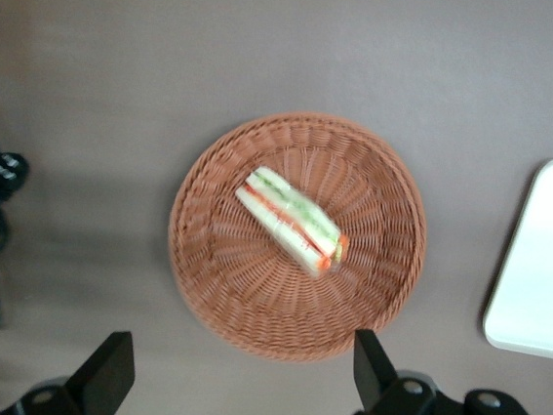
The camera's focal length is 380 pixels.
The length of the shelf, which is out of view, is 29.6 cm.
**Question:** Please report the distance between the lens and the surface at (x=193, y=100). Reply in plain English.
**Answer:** Roughly 0.449 m.

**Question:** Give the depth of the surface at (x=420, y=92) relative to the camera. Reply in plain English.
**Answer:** Its depth is about 0.454 m.

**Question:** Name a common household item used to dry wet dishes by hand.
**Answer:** A dish towel is commonly used to dry wet dishes by hand.

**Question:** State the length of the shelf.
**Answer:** 29.6 cm

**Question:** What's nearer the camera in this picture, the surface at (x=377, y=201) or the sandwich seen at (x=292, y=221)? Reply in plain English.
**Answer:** The sandwich seen at (x=292, y=221) is in front.

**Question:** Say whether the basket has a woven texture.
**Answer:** Yes, the basket has a woven texture.

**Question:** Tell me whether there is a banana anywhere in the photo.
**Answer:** No, there is no banana in the photo.

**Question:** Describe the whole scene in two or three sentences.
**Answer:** A round, brown woven basket sits on a plain grey surface with a sandwich inside it. Part of a white object with rounded corners is visible at the right edge, and a small dark object is at the left edge. Two black gripper fingers reach in from the bottom.

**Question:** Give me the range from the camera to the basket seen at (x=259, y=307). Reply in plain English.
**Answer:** 0.488 m or so.

